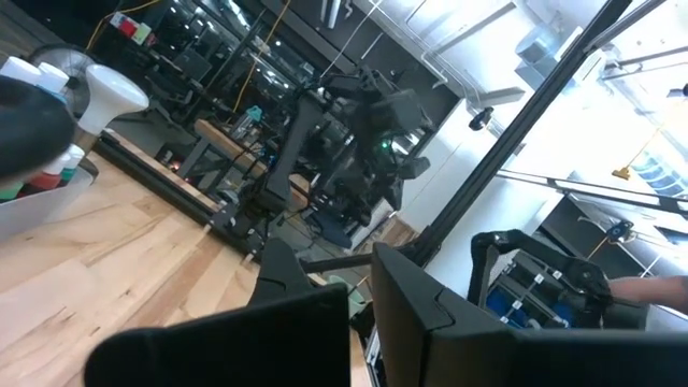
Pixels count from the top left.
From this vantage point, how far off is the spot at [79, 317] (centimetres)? About 35 cm.
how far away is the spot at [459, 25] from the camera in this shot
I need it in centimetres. About 357 cm.
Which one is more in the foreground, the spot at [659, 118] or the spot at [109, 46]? The spot at [659, 118].
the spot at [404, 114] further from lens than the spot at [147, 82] No.
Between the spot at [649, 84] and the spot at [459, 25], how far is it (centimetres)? About 176 cm.
